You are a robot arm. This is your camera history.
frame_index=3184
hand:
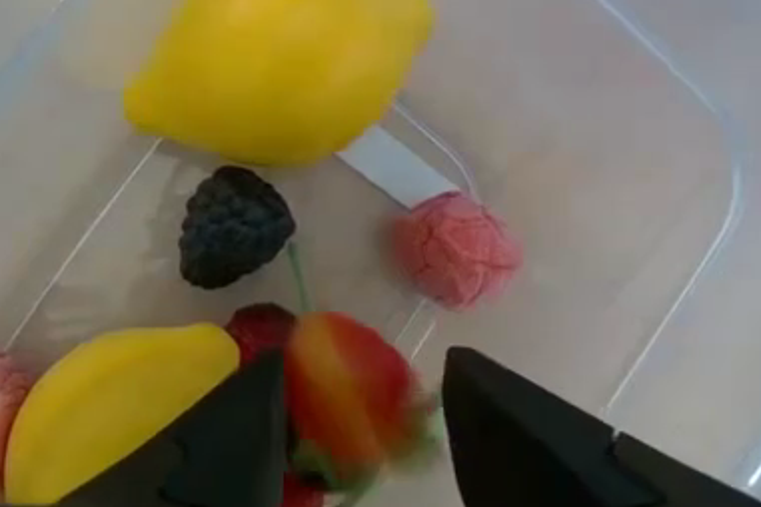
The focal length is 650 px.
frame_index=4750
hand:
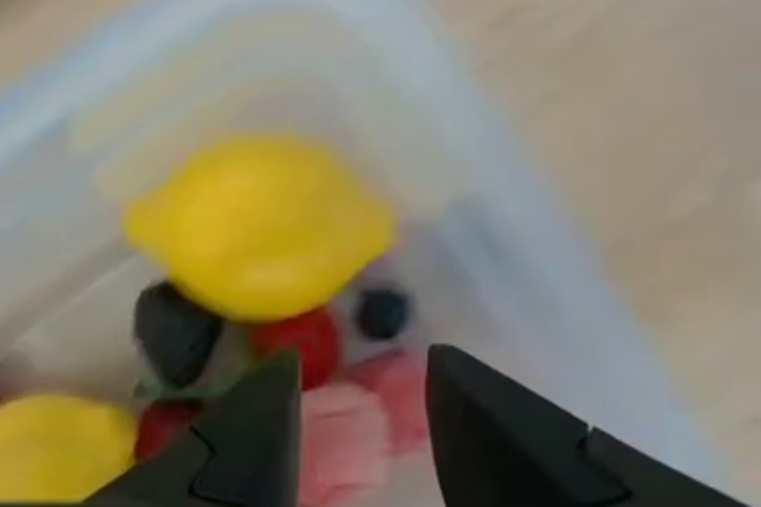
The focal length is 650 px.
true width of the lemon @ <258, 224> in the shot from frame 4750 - 0.047 m
